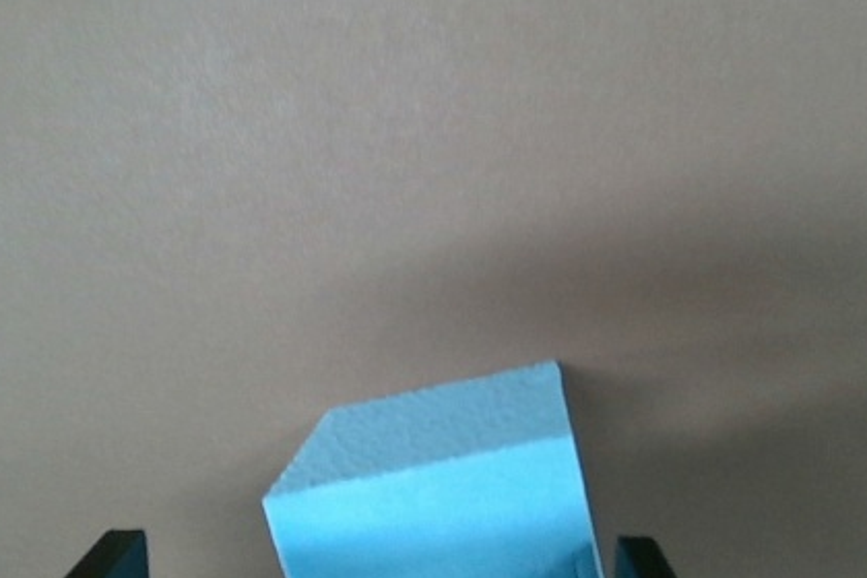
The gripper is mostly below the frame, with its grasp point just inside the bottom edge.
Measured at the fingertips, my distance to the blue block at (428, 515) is 0.022 m.
